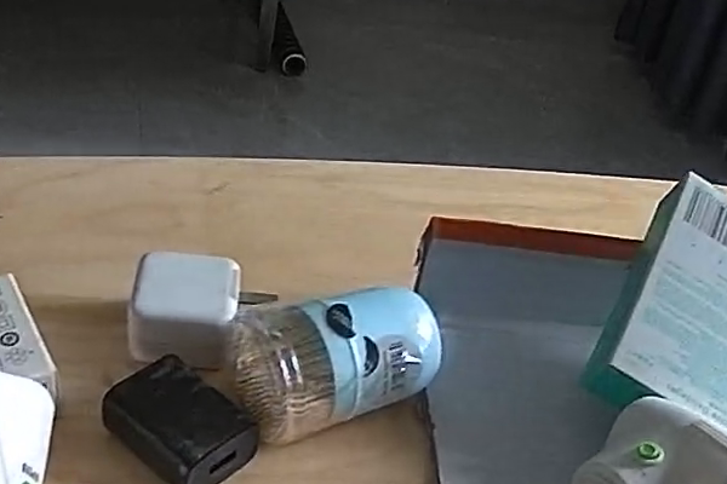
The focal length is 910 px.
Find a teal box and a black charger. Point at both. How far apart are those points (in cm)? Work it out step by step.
Teal box: pixel (704, 305), depth ~ 31.0 cm
Black charger: pixel (179, 427), depth ~ 28.6 cm
Gap in the image plane ~ 19.1 cm
Depth gap = 31.0 - 28.6 = 2.4 cm
Straight-line distance = sqrt(gap in the image plane**2 + depth gap**2) = sqrt(19.1**2 + 2.4**2) = 19.3 cm
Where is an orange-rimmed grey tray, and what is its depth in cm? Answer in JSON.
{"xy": [530, 456], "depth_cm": 31.6}
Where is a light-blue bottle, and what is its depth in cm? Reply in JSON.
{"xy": [333, 361], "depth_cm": 29.1}
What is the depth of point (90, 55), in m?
1.269
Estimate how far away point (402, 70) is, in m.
1.347
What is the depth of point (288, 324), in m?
0.292
